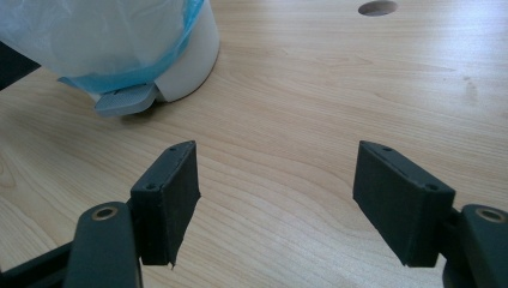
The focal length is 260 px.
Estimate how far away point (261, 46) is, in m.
0.350
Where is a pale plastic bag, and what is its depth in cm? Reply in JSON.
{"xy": [108, 43], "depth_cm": 23.1}
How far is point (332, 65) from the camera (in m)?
0.284
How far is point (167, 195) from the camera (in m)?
0.071
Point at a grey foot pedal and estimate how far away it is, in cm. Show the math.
Position in the image: (126, 101)
Opposite edges: (94, 108), (159, 94)
Apparent size = √((159 − 94)² + (108 − 94)²) = 66 px
Physical size ≈ 6.9 cm
Depth = focal length × physical size ÷ apparent size = 260 × 6.9 ÷ 66 = 27.2 cm
